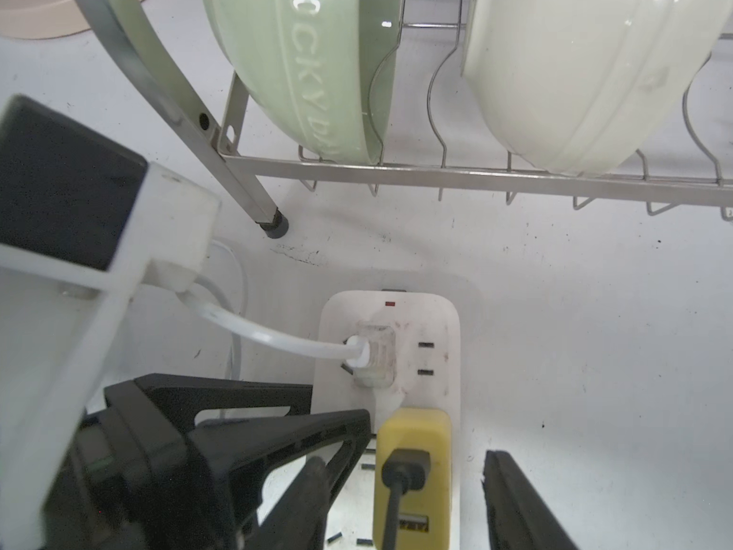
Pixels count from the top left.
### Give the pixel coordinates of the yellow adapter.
(428, 433)

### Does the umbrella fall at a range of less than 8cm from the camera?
I don't see any umbrella in this image.

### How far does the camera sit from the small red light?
18.5cm

